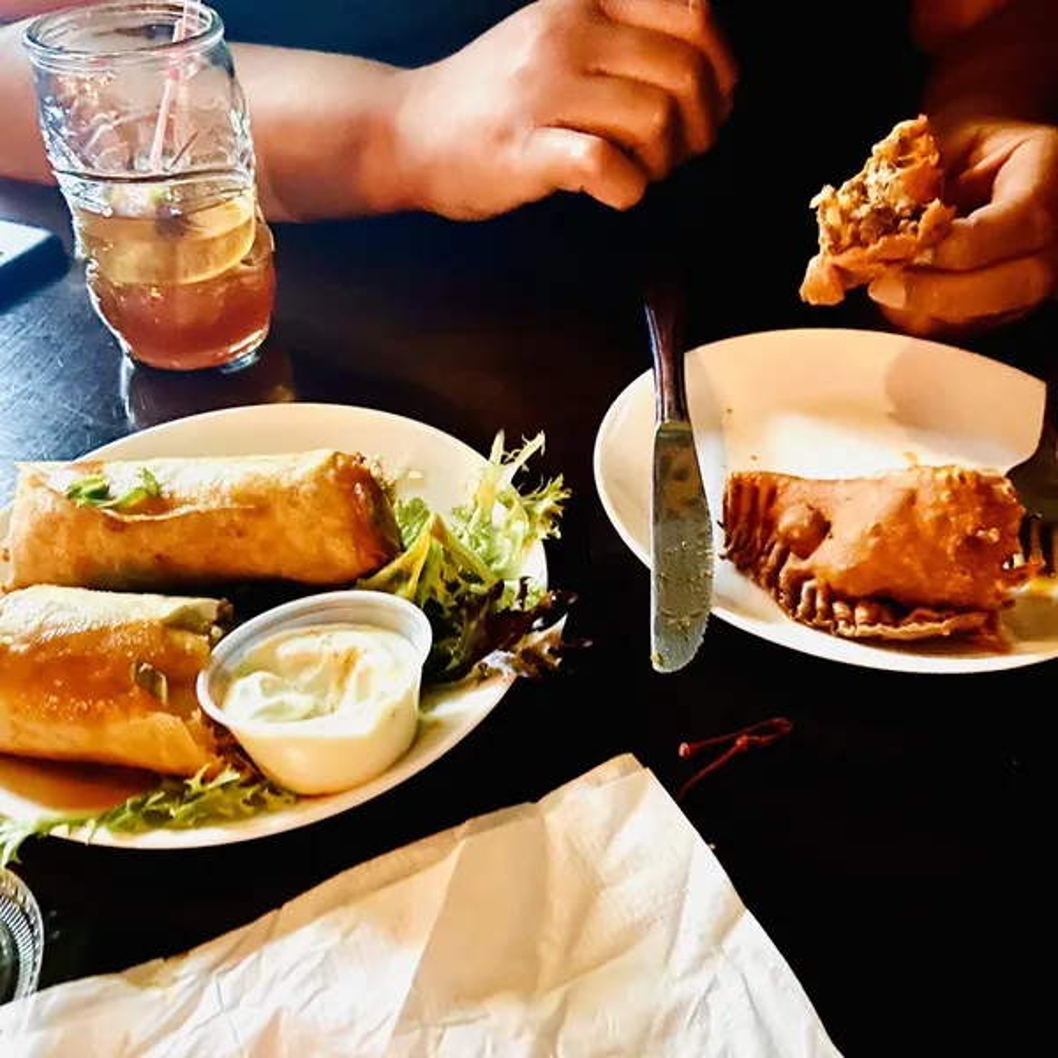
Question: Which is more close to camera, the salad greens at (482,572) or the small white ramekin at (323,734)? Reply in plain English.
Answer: The nearer one is the small white ramekin.

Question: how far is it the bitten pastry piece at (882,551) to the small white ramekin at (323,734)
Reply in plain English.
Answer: They're about 0.21 meters apart.

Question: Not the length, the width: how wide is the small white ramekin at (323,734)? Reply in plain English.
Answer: It's about 0.07 meters across.

